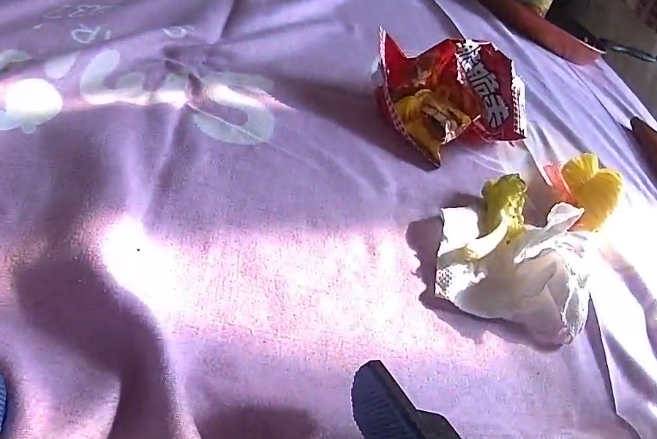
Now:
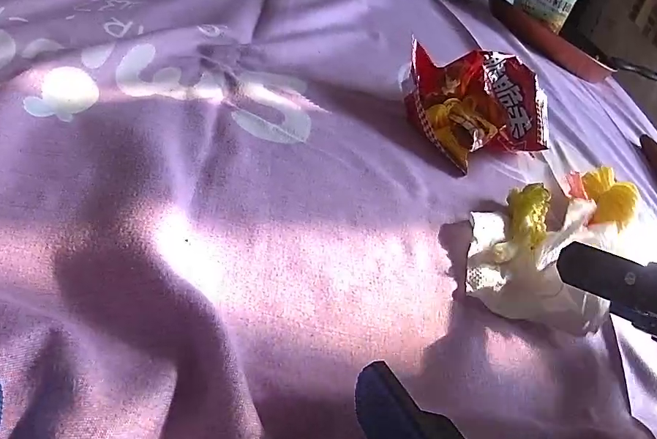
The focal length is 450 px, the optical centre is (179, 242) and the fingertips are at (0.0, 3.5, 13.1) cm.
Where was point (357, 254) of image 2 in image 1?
[316, 257]
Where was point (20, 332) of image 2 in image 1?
out of view
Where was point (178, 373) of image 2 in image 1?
[123, 384]
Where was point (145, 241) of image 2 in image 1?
[92, 253]
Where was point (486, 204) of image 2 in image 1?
[460, 198]
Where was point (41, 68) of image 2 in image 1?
[6, 81]
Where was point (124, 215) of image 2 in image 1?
[75, 227]
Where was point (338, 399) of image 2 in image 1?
[287, 406]
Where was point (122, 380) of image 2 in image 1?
[70, 391]
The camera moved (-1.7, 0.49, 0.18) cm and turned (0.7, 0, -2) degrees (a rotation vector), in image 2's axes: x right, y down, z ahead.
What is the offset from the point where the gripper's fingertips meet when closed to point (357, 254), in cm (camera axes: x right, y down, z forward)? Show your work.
Same point in image 1: (316, 257)
Lens distortion: too large to triangulate
Depth: about 17.1 cm
Right of the camera: about 7.1 cm
Down from the camera: about 0.5 cm
Offset = (right, down, depth) - fingertips = (7.1, 0.5, 17.1) - (0.0, 3.5, 13.1) = (7.1, -3.0, 4.0) cm
Between the fingers? no
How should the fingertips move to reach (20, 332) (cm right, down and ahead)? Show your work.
Same point in image 1: out of view, so can't triangulate
Depth: about 12.0 cm
Right of the camera: about -4.5 cm
Down from the camera: about 2.5 cm
Offset = (right, down, depth) - fingertips = (-4.5, 2.5, 12.0) - (0.0, 3.5, 13.1) = (-4.5, -1.0, -1.1) cm
Between the fingers? maybe
